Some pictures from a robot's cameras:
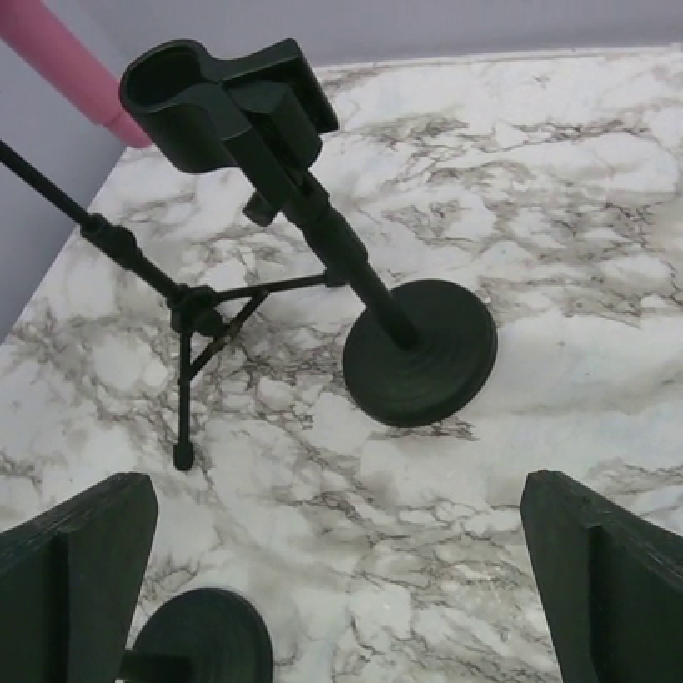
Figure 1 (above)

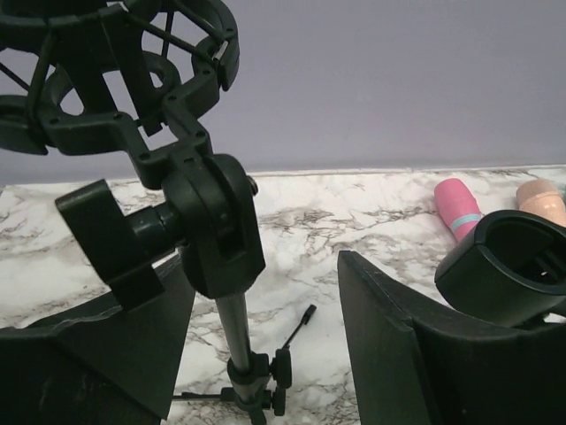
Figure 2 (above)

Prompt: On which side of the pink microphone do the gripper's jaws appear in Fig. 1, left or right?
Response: right

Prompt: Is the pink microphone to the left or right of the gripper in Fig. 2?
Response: right

